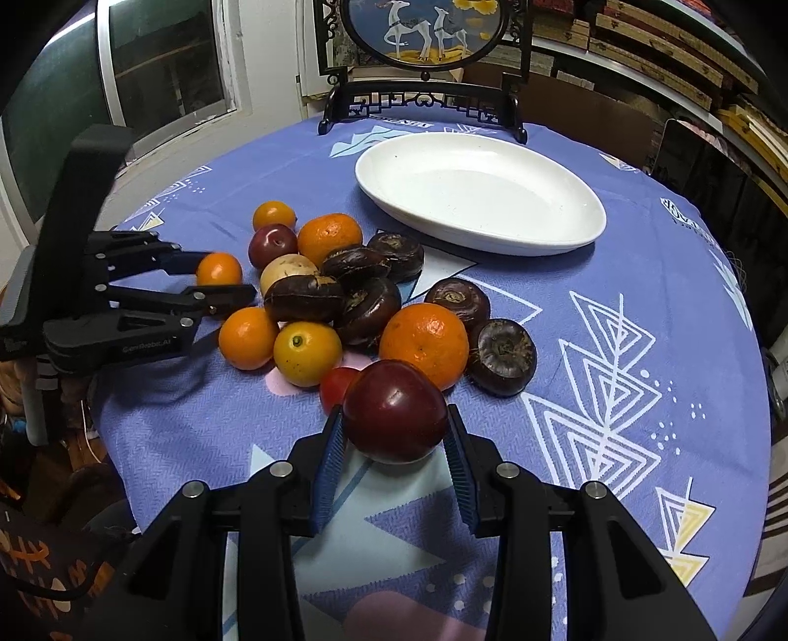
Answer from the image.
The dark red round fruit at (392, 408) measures 1.4in across.
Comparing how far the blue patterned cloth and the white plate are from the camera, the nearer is the blue patterned cloth.
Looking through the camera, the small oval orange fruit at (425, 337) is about 5.3in away.
